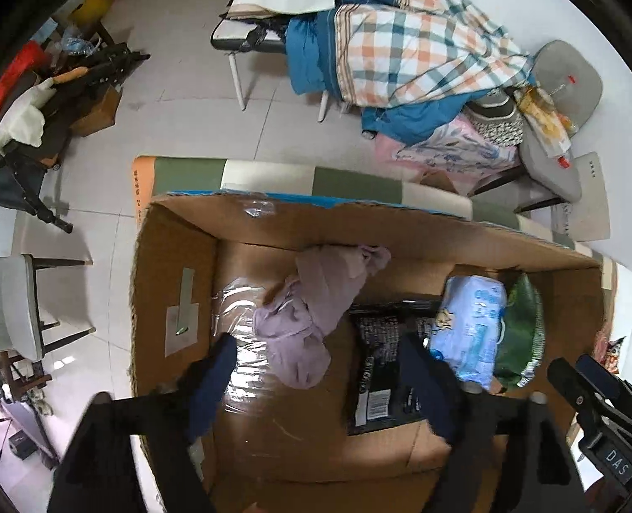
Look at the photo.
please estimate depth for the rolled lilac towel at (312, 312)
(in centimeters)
15.8 centimeters.
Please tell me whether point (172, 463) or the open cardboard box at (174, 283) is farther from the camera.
The open cardboard box at (174, 283).
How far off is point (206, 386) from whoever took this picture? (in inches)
2.9 inches.
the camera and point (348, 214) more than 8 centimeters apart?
Yes.
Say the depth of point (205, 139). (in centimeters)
94.8 centimeters.
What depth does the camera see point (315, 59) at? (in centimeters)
56.0 centimeters.
